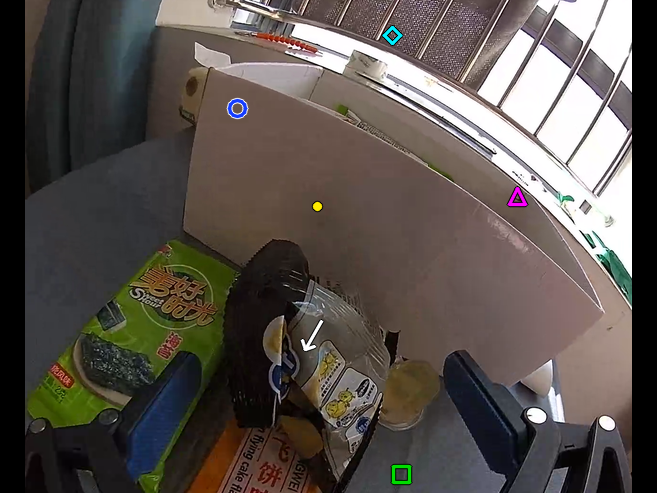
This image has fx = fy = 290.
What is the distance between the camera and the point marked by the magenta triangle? The camera is 29.1 cm from the point marked by the magenta triangle.
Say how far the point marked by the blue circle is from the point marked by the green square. Around 22.2 cm, point to point.
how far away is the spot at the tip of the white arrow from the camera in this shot Approximately 9.3 cm.
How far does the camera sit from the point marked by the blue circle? Roughly 13.6 cm.
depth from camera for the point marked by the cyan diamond About 64.9 cm from the camera.
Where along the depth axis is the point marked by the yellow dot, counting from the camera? Looks like 15.1 cm.
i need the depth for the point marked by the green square It's 12.7 cm away.
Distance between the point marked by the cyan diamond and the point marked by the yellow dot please The distance is about 78.1 cm.
